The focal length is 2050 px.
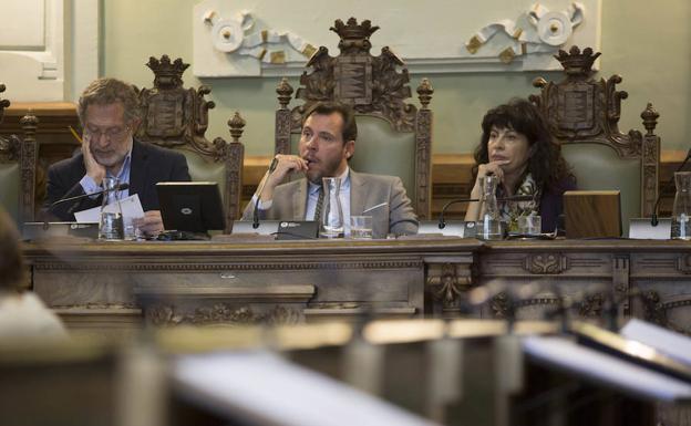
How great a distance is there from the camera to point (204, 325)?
599 cm

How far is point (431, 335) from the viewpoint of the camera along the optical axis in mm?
2302

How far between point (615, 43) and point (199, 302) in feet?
13.6

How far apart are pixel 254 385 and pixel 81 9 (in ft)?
28.3

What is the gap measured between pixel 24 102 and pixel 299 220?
10.3 feet

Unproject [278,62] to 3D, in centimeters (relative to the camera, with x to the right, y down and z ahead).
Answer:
(-32, -73, 991)

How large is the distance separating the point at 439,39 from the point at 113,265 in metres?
3.91

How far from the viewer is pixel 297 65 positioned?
32.5 ft

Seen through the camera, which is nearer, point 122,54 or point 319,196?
point 319,196

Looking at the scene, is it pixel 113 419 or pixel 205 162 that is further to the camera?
pixel 205 162

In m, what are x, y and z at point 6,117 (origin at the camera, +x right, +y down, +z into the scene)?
(-1.63, -0.46, 9.83)

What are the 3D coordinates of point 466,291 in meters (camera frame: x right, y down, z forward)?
(0.36, 0.23, 6.04)

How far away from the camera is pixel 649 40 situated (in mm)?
9722

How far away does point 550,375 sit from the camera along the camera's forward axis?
9.31ft

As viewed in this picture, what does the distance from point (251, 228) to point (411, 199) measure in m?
1.56

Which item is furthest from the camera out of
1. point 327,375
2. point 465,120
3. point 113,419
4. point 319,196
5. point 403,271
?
point 465,120

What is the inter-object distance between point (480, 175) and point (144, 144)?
1.37 meters

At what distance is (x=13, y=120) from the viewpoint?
990 cm

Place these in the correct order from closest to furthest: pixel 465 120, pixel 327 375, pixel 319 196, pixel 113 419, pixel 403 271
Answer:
pixel 113 419 < pixel 327 375 < pixel 403 271 < pixel 319 196 < pixel 465 120

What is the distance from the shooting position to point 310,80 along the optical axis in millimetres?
8643

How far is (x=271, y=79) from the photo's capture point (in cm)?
1006

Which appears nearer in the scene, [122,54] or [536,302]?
[536,302]

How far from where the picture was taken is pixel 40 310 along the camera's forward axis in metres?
2.61
